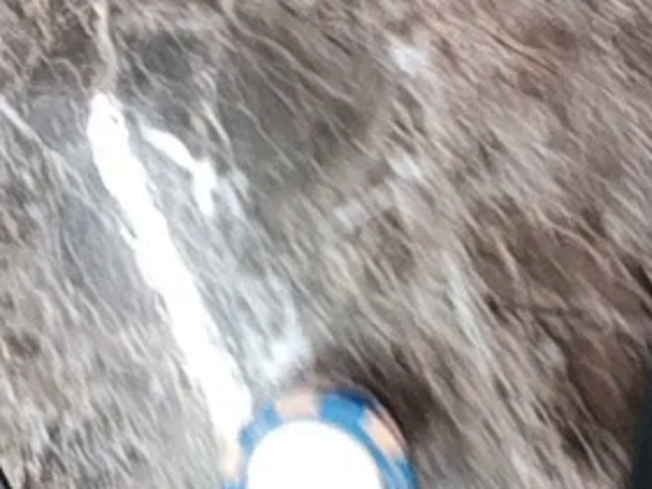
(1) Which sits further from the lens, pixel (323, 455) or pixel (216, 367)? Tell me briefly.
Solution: Looks like pixel (216, 367).
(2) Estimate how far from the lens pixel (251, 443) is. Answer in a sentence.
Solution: I'd estimate 15.6 centimetres.
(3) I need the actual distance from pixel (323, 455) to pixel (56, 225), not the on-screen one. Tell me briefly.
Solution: About 8.6 centimetres.
